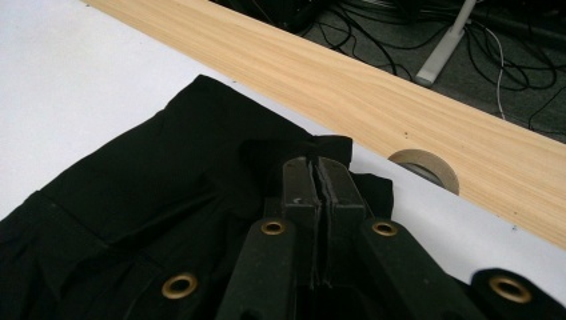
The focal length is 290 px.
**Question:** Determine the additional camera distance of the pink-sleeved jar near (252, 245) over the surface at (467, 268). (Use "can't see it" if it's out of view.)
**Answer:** can't see it

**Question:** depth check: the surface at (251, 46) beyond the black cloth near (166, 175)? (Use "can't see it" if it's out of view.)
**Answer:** yes

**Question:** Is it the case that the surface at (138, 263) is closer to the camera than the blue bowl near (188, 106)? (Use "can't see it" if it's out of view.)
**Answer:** can't see it

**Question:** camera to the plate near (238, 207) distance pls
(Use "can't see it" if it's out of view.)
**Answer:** can't see it

